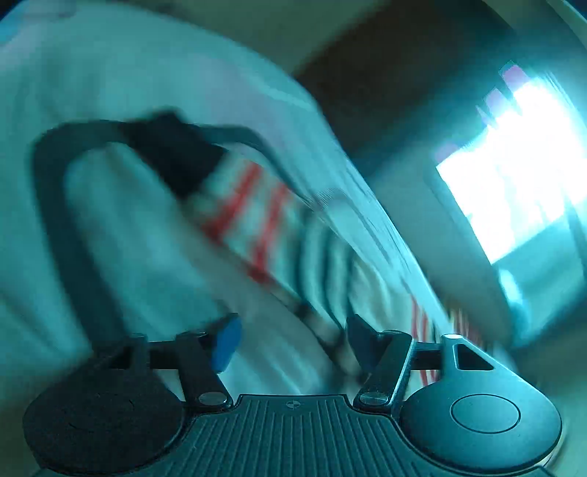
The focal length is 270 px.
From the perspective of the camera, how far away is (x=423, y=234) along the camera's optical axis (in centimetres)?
176.2

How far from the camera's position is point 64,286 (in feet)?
0.292

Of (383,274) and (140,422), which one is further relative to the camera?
(383,274)

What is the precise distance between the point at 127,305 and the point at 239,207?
0.115 metres

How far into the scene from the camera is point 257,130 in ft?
0.967

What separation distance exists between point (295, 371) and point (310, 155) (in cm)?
30.6

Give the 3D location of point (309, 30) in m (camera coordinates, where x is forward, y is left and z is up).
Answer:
(1.328, -0.119, 1.452)

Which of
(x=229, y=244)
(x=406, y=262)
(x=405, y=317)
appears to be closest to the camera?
(x=229, y=244)

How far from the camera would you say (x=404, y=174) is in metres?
1.687

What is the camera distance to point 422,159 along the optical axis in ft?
5.189

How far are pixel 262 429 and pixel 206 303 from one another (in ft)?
0.336

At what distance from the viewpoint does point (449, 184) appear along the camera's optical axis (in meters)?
1.679

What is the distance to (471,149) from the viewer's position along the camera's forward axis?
1.490 m

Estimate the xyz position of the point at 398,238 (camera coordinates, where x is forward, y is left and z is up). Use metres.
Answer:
(0.511, -0.211, 0.034)

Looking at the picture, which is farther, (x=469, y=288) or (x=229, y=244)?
(x=469, y=288)

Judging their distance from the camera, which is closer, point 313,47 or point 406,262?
point 406,262

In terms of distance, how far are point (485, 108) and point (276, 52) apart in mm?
1387

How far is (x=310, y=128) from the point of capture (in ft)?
1.444

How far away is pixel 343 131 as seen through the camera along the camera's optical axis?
1752 mm

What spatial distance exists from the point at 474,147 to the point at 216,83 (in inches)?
73.90

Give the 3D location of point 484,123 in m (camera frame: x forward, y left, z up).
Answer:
(1.337, -1.290, 0.878)

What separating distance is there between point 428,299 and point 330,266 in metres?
0.327

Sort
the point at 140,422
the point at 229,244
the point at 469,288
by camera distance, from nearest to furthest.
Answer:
the point at 140,422, the point at 229,244, the point at 469,288
